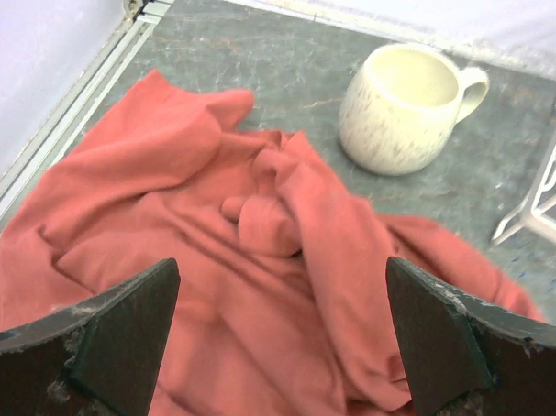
If the gripper moves left in the camera's view, relative to the cream mug is it heading toward it or away from it?
(1) away from it
(2) toward it
(1) away from it
If this picture were projected onto a screen, which side would the cream mug be on for the audience in front: left or right?
(1) right
(2) left
(1) right
